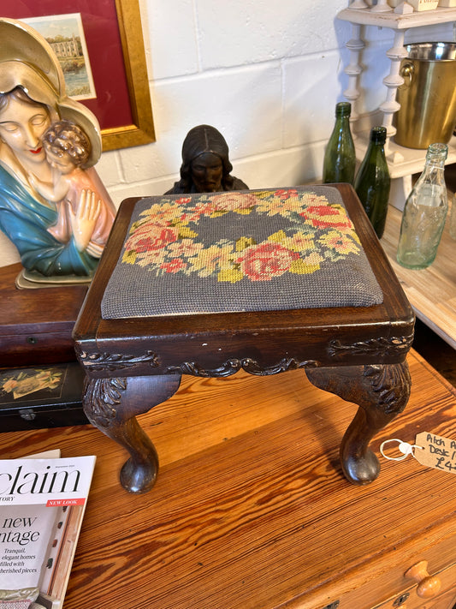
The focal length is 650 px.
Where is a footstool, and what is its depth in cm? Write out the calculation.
Pixel: (242, 310)
Endpoints: (78, 320), (406, 302)
Span in the image = √((406 − 78)² + (320 − 302)²) = 328 px
Physical span ≈ 35.6 cm
Depth = focal length × physical span ÷ span in the image = 650 × 35.6 ÷ 328 = 70.5 cm
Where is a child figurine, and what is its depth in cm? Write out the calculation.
Pixel: (74, 190)
Endpoints: (56, 122), (95, 257)
Span in the image = √((95 − 56)² + (257 − 122)²) = 141 px
Physical span ≈ 20.0 cm
Depth = focal length × physical span ÷ span in the image = 650 × 20.0 ÷ 141 = 92.2 cm
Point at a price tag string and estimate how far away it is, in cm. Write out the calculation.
Pixel: (401, 448)
Endpoints: (380, 449), (423, 449)
Span in the image = 423 − 380 = 43 px
Physical span ≈ 5.9 cm
Depth = focal length × physical span ÷ span in the image = 650 × 5.9 ÷ 43 = 89.2 cm
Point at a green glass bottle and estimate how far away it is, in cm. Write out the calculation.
Pixel: (375, 181)
Endpoints: (375, 127), (378, 237)
Span in the image = √((378 − 375)² + (237 − 127)²) = 110 px
Physical span ≈ 19.2 cm
Depth = focal length × physical span ÷ span in the image = 650 × 19.2 ÷ 110 = 113.5 cm
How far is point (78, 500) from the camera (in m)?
0.823
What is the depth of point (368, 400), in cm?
73.6
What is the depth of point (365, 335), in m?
0.682
